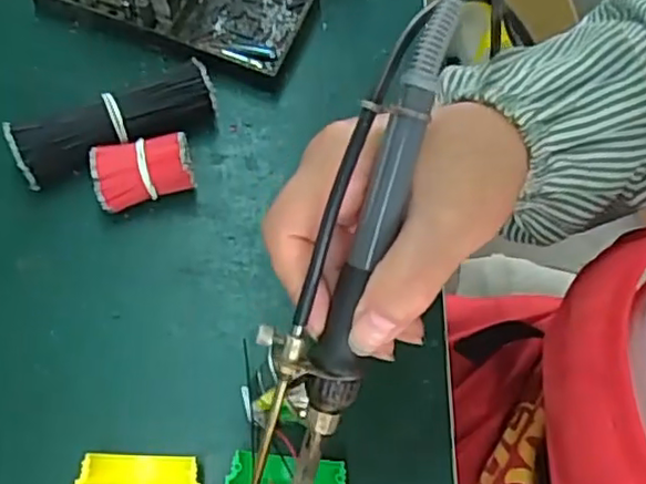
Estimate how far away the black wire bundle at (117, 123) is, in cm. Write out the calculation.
Opposite edges: (14, 160), (213, 93)
True size ~ 11.4 cm
Apparent size = sqrt((213 - 14)**2 + (160 - 93)**2) = 210 px
Focal length ~ 700 px
Distance = focal length * true size / apparent size = 700 * 11.4 / 210 = 38.0 cm
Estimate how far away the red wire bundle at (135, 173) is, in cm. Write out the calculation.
Opposite edges: (93, 184), (191, 164)
True size ~ 5.3 cm
Apparent size = sqrt((191 - 93)**2 + (184 - 164)**2) = 100 px
Distance = focal length * true size / apparent size = 700 * 5.3 / 100 = 37.1 cm
